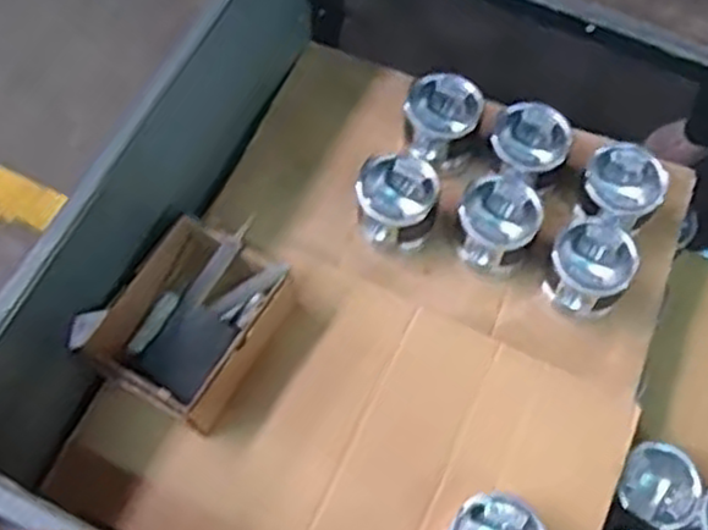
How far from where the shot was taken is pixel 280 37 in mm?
1093

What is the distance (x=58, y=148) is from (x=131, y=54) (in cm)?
27.8

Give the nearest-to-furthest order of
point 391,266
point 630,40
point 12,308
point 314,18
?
point 12,308 < point 630,40 < point 391,266 < point 314,18

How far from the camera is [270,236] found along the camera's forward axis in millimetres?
1045

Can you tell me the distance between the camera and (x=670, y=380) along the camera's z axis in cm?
109.9

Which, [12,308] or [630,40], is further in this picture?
[630,40]

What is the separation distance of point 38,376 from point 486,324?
50.8 cm

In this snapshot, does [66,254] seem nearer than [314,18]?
Yes

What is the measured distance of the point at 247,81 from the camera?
108.4cm

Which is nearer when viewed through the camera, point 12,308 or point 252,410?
point 12,308

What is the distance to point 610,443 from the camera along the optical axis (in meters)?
0.948

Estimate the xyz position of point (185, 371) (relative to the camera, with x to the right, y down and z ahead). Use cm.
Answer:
(-19.1, 12.1, 96.2)

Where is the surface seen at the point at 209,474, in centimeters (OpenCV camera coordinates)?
(-15.9, 23.2, 94.6)

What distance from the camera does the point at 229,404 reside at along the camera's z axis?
3.211 ft

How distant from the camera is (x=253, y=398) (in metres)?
0.986

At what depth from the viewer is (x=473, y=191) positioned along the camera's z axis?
100.0cm

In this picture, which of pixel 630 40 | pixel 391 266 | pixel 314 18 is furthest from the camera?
pixel 314 18

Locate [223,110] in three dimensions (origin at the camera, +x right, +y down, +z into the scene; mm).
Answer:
(-166, -196, 1062)

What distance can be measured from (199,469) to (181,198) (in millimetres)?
333

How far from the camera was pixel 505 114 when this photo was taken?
103.9 cm

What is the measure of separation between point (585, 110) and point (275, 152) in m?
0.525

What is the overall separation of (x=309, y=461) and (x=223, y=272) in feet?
0.772

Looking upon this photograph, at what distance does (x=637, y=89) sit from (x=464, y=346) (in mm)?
607
